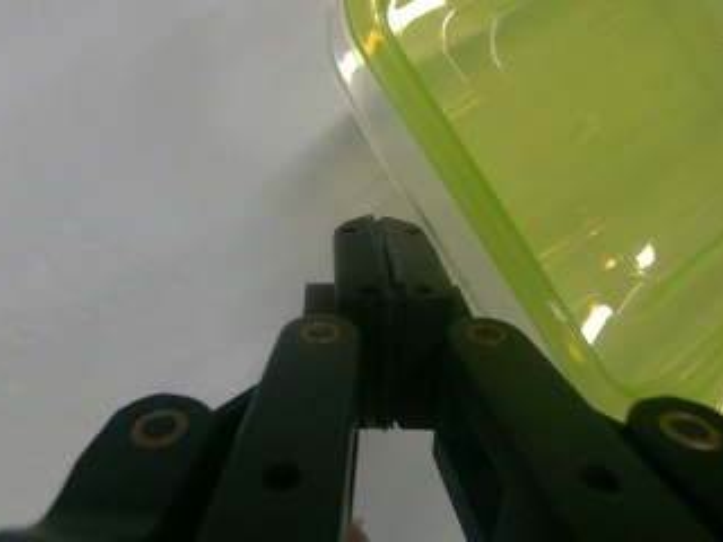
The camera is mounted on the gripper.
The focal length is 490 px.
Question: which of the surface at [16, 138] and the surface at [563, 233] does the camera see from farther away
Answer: surface at [563, 233]

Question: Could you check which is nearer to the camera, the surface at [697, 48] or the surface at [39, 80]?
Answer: surface at [39, 80]

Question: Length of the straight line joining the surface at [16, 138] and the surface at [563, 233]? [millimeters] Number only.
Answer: 147

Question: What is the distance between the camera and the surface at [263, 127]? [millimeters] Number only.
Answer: 131

